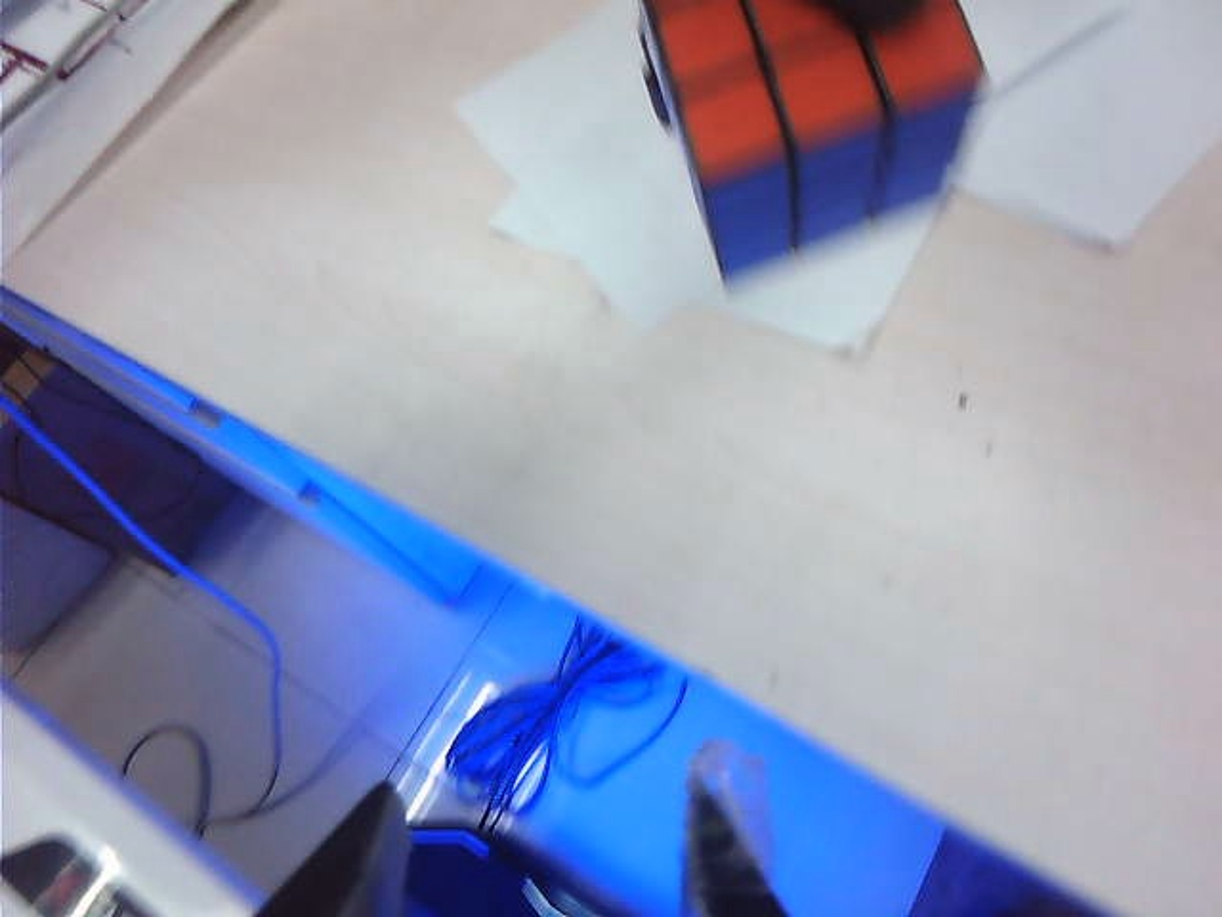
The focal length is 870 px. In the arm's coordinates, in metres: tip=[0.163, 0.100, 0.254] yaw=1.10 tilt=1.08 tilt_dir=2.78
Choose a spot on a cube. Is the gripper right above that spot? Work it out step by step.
Cube: pixel (821, 125)
Going straight down, the gripper lands at: (737, 907)
Gap right in the image ≈ 0.042 m
Gap up in the image ≈ 0.129 m
Image right, in the arm's axes = (cos(yaw), sin(yaw)) = (cos(1.10), sin(1.10)) = (0.454, 0.891)
Image up, in the arm's axes = (-sin(yaw), cos(yaw)) = (-0.891, 0.454)
Move = gap right × image right + gap up × image up = 0.042 × (0.454, 0.891) + 0.129 × (-0.891, 0.454) = (-0.096, 0.096) m
Goal = tip + move = (0.163, 0.100) + (-0.096, 0.096) = (0.067, 0.196) m
Length of the move = √((-0.096)² + 0.096²) = 0.136 m
Lined up (within 0.02 m)? 0.136 ≥ 0.02, so no
